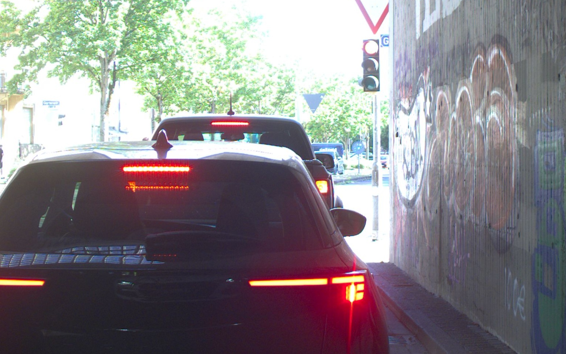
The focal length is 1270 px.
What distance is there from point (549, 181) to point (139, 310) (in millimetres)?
4277

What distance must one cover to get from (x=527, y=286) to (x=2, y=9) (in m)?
56.1

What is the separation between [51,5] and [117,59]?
4.51 metres

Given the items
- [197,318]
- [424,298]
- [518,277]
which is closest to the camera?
[197,318]

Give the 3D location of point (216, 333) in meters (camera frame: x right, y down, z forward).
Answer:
(-0.23, 0.53, 4.31)

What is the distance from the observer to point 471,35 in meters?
10.8

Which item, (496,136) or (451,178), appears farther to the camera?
(451,178)

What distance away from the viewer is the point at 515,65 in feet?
29.6

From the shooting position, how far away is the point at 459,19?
37.3ft

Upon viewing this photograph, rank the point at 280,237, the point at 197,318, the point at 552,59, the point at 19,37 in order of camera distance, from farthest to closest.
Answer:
1. the point at 19,37
2. the point at 552,59
3. the point at 280,237
4. the point at 197,318

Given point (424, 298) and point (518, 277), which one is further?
point (424, 298)

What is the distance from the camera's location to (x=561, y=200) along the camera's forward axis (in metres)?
7.69

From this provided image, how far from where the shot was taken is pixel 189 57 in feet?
198

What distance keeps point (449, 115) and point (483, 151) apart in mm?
1675

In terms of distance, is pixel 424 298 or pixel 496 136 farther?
pixel 424 298

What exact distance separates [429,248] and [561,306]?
5.74 meters

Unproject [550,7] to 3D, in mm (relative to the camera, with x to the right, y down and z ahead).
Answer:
(1675, -1055, 7926)

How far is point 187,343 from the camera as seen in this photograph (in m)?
4.29

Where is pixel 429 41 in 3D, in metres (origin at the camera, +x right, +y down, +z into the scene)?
(1.55, -1.43, 13.44)

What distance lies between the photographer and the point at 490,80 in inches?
391

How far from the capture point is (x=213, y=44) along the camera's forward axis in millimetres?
66264

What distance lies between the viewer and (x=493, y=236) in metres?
9.84

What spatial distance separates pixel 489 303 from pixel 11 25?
48.4 meters
